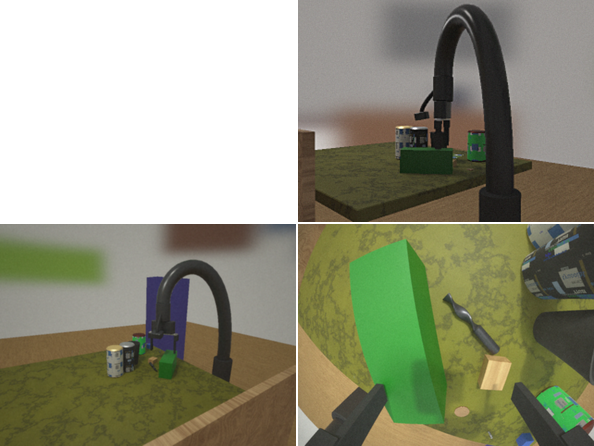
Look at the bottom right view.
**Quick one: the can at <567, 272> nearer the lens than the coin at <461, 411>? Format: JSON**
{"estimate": true}

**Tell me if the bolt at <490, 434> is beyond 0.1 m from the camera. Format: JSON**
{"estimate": true}

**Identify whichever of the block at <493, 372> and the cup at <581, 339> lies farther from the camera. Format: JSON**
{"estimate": "block"}

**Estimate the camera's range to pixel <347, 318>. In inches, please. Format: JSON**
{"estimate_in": 6.3}

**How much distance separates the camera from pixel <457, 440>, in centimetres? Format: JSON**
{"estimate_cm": 129.0}

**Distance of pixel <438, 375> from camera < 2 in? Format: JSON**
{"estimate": false}

